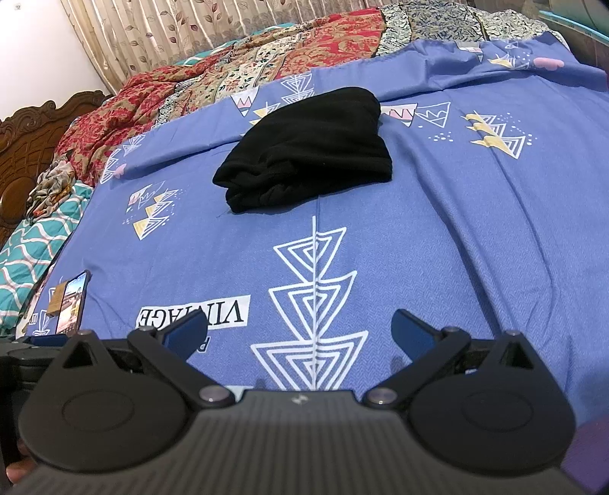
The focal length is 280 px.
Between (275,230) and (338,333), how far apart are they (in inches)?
6.14

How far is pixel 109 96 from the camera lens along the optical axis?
121.3 cm

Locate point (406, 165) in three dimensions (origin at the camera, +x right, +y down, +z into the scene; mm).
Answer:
(128, -93, 314)

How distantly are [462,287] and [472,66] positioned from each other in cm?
51.8

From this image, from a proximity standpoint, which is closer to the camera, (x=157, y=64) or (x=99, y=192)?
(x=99, y=192)

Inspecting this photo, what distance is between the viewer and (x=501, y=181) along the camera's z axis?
24.8 cm

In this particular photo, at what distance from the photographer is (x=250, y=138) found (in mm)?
407

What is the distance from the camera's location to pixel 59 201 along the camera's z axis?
66.9 centimetres

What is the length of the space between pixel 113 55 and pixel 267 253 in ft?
5.380

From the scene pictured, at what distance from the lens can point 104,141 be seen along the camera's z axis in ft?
2.670

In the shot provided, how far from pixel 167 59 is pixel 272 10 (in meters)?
0.603

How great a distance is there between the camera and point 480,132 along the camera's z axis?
31.2 centimetres

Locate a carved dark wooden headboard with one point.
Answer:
(23, 152)

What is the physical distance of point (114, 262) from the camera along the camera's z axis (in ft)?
1.341

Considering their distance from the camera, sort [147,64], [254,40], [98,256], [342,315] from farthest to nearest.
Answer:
[147,64] → [254,40] → [98,256] → [342,315]

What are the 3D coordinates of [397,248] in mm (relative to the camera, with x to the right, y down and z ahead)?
(90, 4, 249)

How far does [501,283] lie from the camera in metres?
0.182

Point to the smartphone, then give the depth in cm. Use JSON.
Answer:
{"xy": [72, 304], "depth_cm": 37.4}

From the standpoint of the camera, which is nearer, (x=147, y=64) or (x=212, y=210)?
(x=212, y=210)

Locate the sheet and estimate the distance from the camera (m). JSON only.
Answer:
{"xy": [475, 236], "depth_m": 0.216}
